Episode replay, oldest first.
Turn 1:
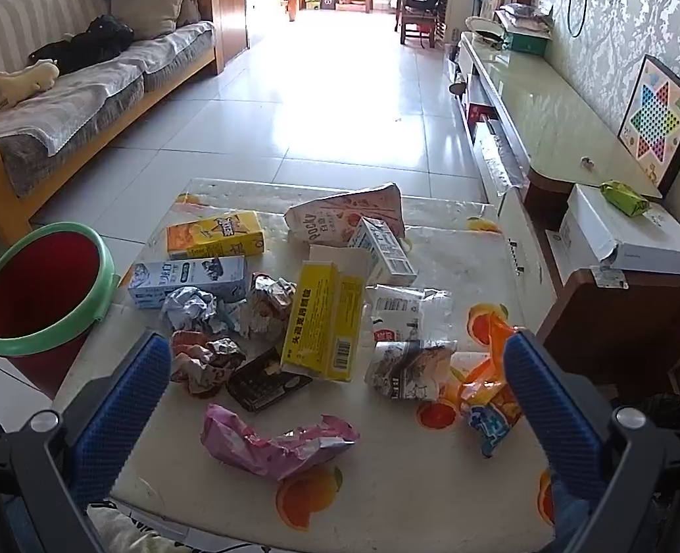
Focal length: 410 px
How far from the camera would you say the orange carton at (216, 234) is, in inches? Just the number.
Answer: 20.8
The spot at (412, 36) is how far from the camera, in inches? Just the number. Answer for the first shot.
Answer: 125.1
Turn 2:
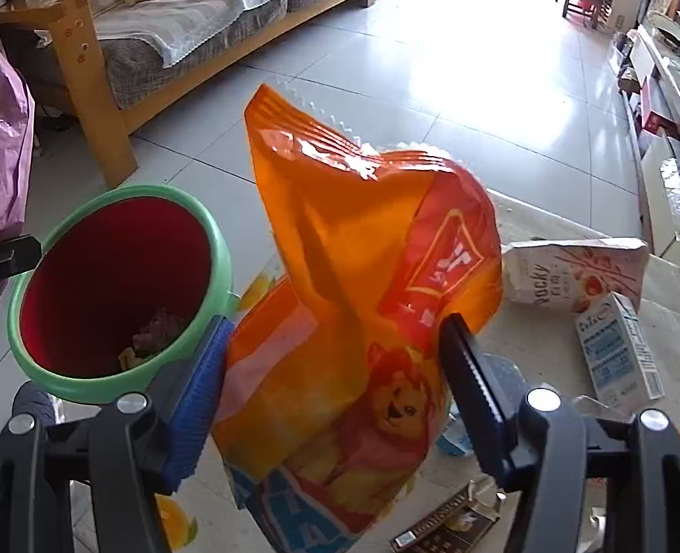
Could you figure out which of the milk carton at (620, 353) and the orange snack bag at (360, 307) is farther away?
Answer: milk carton
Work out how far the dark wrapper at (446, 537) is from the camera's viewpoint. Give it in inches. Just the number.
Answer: 9.5
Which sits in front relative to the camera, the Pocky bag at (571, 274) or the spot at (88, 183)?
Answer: Pocky bag at (571, 274)
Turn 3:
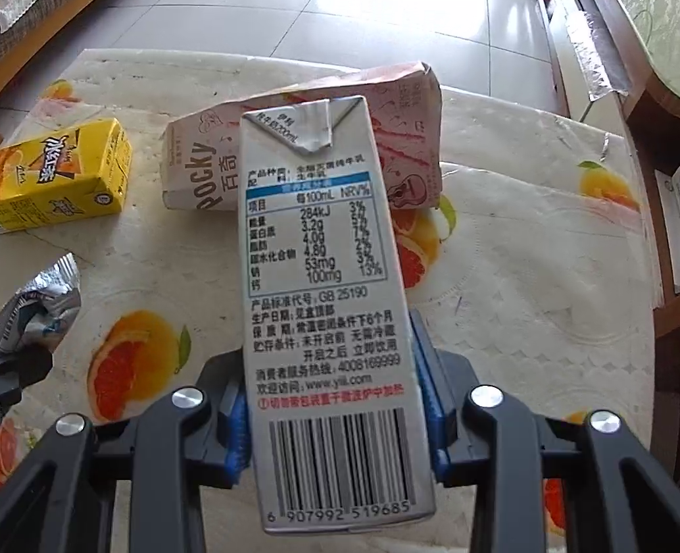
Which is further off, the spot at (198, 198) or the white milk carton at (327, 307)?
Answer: spot at (198, 198)
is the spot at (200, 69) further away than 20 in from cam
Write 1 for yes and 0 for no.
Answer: 0
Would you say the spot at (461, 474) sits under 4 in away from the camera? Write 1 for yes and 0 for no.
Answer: 1
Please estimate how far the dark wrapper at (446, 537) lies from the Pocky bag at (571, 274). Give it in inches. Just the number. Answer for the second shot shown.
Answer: 10.1
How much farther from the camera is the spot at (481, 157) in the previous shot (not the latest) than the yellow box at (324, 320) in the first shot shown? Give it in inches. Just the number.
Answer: 31.6
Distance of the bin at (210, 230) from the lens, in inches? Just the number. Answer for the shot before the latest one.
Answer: 14.5
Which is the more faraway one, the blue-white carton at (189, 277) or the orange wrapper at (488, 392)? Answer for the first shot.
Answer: blue-white carton
